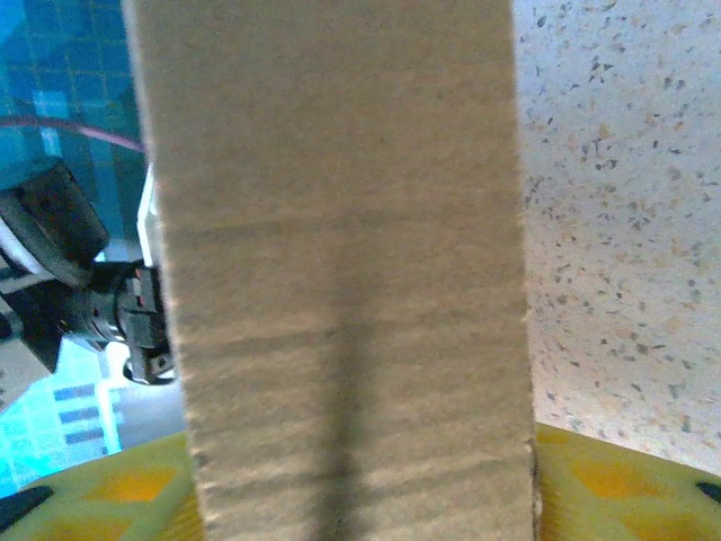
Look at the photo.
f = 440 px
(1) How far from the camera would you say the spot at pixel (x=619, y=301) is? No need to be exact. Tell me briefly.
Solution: The distance between the lens and the spot at pixel (x=619, y=301) is 13 cm.
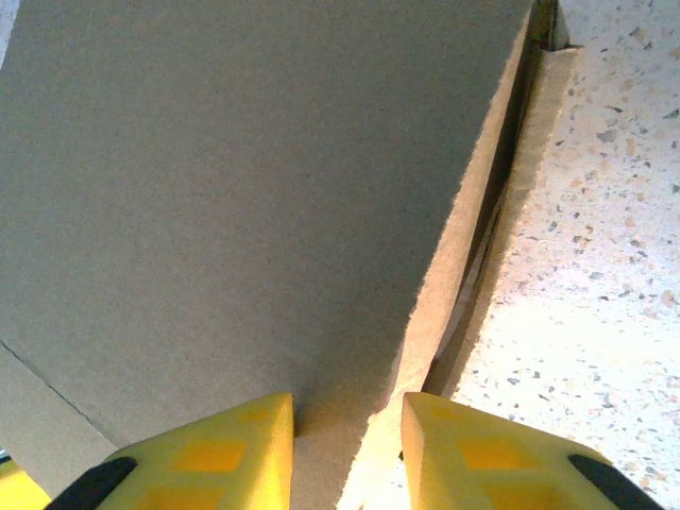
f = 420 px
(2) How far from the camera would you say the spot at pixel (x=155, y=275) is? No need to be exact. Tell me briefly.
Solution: The distance between the lens and the spot at pixel (x=155, y=275) is 12 cm.
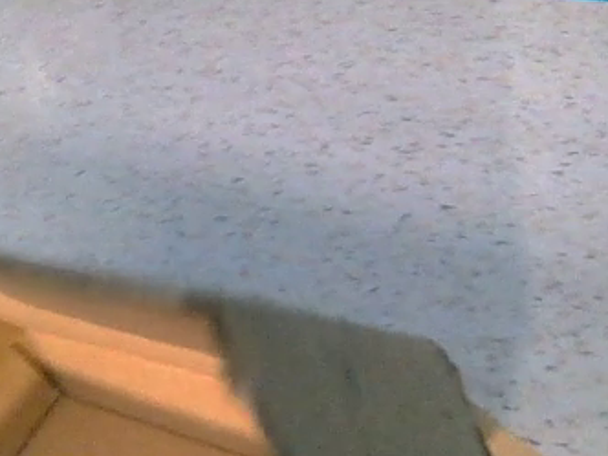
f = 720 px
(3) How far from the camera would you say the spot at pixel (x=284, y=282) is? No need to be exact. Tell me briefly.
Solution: The distance between the lens and the spot at pixel (x=284, y=282) is 31 cm.
